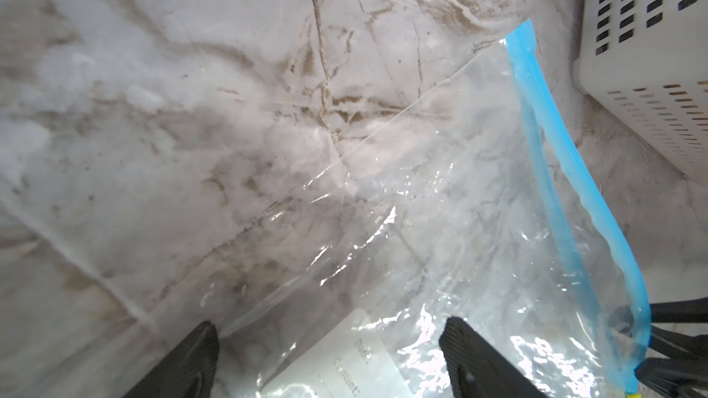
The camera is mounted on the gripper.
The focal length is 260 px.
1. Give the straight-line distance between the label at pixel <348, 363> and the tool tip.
3.8 cm
